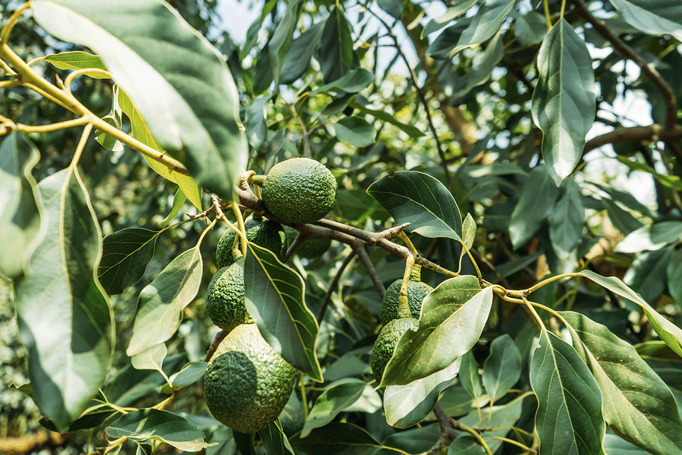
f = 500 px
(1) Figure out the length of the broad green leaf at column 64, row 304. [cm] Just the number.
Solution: 16.6
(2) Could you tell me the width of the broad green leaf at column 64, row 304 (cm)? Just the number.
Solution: 6.0
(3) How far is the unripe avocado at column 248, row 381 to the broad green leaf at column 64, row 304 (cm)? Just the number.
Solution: 15.9
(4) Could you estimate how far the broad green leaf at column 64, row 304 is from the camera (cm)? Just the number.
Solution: 32.1
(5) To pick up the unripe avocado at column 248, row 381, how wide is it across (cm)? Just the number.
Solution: 7.5
